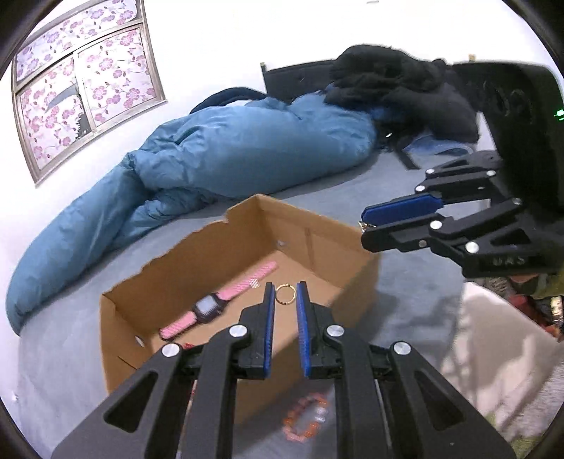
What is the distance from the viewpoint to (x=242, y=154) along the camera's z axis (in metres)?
0.449

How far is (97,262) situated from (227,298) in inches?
21.61

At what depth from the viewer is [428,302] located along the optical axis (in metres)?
0.231

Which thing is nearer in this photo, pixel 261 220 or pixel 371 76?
pixel 261 220

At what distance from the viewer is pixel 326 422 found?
15.4 cm

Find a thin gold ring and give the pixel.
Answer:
[286,294]

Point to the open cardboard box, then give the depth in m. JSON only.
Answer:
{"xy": [197, 254], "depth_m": 0.300}

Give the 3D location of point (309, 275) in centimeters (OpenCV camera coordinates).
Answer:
(4.1, 5.7, 32.3)

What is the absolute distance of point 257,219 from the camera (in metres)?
0.347

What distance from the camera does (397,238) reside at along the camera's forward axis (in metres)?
0.112

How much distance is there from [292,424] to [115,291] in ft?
0.901

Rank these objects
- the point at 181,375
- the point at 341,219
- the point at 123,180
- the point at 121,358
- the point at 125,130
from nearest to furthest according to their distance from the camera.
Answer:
the point at 181,375
the point at 121,358
the point at 341,219
the point at 123,180
the point at 125,130

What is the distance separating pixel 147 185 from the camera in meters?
0.539

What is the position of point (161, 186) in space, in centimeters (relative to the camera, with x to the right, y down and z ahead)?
(-33.8, -14.5, 53.2)

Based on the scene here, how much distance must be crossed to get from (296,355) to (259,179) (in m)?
0.423

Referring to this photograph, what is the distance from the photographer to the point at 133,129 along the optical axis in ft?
4.149

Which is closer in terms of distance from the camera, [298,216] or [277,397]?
[277,397]

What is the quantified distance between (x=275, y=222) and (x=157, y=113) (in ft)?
5.731

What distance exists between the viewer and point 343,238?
0.232m
